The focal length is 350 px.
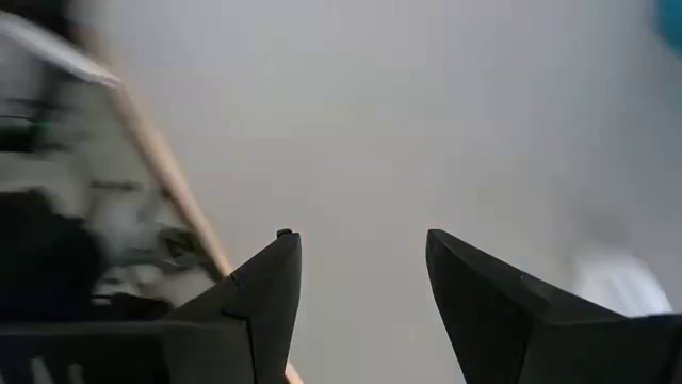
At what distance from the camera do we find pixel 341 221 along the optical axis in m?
0.308

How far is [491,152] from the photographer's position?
0.236 metres

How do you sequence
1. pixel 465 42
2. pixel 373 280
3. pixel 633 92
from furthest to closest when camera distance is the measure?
1. pixel 373 280
2. pixel 465 42
3. pixel 633 92

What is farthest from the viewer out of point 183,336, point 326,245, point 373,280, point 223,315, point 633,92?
point 326,245

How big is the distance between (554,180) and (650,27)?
94mm

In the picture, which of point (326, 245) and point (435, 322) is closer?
point (435, 322)

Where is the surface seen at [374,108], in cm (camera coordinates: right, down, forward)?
(2.9, -6.8, 28.9)

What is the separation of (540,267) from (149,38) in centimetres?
56.7

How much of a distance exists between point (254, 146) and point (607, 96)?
30.2 cm

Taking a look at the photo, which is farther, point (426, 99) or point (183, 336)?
point (426, 99)

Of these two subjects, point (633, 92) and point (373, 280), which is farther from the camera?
point (373, 280)

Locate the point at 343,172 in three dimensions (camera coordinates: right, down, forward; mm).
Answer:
(4, -16, 307)

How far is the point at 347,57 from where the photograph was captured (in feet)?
1.001

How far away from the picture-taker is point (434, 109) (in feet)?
0.852

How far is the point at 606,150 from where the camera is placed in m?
0.200

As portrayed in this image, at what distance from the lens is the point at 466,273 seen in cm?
8.3

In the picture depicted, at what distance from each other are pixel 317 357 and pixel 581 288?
222 mm

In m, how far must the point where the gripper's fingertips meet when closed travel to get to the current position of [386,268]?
0.180

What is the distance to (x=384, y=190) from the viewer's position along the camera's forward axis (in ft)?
0.931

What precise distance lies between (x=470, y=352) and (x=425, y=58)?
231 mm

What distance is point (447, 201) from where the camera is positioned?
254 millimetres

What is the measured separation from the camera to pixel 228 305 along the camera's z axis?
6.2 cm

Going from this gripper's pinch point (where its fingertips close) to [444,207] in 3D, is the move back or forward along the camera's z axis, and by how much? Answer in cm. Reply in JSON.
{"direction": "forward", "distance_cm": 14.5}

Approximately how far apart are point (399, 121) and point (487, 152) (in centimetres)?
7.2

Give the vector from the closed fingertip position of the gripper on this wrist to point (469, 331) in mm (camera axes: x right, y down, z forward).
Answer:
(20, 14, -27)

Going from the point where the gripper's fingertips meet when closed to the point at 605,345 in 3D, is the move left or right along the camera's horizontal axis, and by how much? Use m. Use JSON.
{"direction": "right", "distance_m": 0.026}

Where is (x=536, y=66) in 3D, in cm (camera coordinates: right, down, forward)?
(12.5, -7.9, 22.1)
